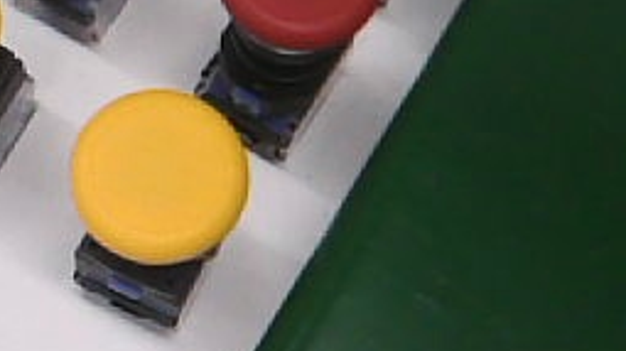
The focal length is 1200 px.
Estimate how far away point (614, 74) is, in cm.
27.6
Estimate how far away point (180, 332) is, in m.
0.318
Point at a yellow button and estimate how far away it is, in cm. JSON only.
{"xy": [158, 158], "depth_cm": 25.3}
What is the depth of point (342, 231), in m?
0.262
